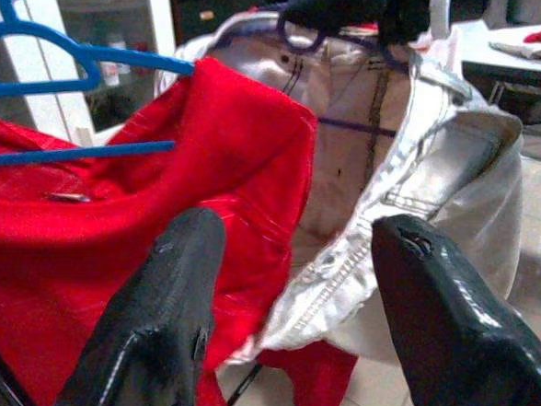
> Q: distance between the surface at 364,401 and the surface at 448,73 (cm)? Return JSON.
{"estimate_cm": 79.6}
> For the surface at 364,401 and the surface at 443,281, which is farther from the camera? Return JSON.
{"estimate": "surface at 364,401"}
> Please tell me the depth of the surface at 391,250 as seen from the camera. In cm, please. Return JSON.
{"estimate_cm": 8.8}
> What depth would a depth sensor at the camera report for the surface at 500,149 (cm)? Return JSON.
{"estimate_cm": 30.4}
> How far is the surface at 443,281 to the surface at 445,7 (cm)? Return JSON.
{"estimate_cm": 22.1}
> Report the depth value at the surface at 445,7. In cm, please. Return JSON.
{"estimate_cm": 22.8}
> Quick sanity check: the surface at 322,96 more than 20 centimeters out from the camera? Return JSON.
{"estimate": true}
